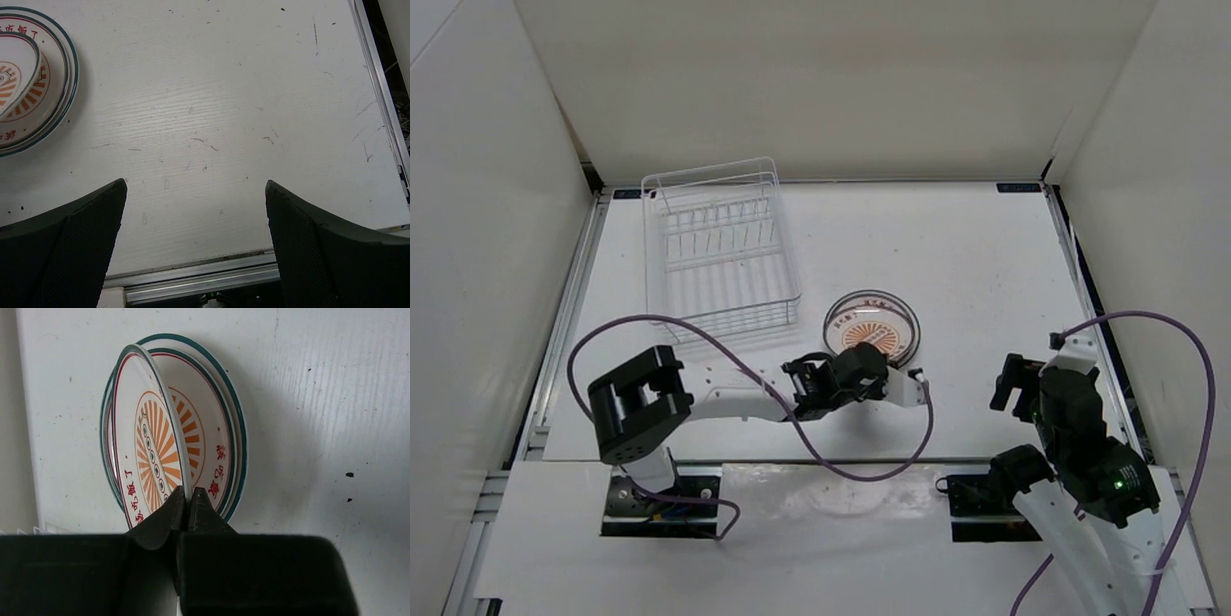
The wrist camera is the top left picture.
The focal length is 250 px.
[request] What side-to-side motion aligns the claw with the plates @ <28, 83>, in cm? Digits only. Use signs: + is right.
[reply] -19.0
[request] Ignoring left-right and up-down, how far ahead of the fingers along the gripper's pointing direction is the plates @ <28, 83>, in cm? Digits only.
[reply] 15.5
